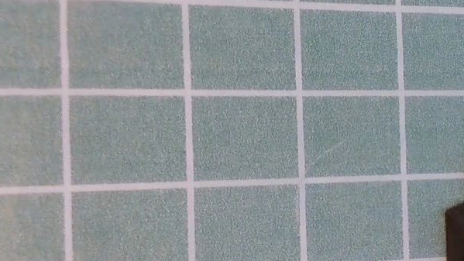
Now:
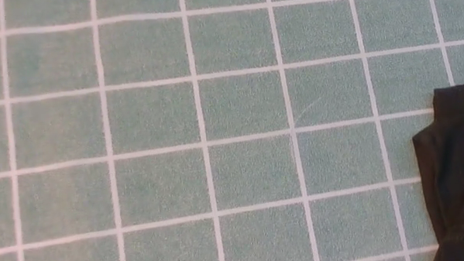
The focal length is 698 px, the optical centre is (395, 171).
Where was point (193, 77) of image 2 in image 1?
[186, 91]
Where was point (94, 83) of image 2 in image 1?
[54, 82]
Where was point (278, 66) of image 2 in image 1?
[296, 91]
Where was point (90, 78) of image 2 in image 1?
[50, 74]
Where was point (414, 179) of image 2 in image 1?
[435, 260]
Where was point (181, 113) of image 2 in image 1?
[165, 139]
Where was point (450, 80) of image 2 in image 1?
out of view
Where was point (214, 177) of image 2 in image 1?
[198, 229]
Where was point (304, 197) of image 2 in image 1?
out of view
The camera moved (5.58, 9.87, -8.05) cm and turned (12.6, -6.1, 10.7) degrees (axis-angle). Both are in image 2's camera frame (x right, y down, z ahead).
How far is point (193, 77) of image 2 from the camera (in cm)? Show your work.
Match in image 1: (186, 91)
Lens distortion: small
With the camera's turn undone = (186, 91) rotated by (-12.6, 6.1, -10.7) degrees = (267, 277)
Shift in y = 277 - 77 = 200 px
Pixels from centre = 277 - 171 = 106 px
Depth = (focal length * move down - pixels from centre * move ahead) / shift = (698 * 9.87 - 106 * (-8.05)) / 200 = (6889.26 - (-853.3)) / 200 = 7742.56 / 200 = 38.7 cm
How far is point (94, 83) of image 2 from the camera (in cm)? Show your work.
Match in image 1: (54, 82)
Lens distortion: small
With the camera's turn undone = (54, 82) rotated by (-12.6, 6.1, -10.7) degrees = (144, 292)
Shift in y = 292 - 83 = 209 px
Pixels from centre = 292 - 171 = 121 px
Depth = (focal length * move down - pixels from centre * move ahead) / shift = (698 * 9.87 - 121 * (-8.05)) / 209 = (6889.26 - (-974.05)) / 209 = 7863.31 / 209 = 37.6 cm
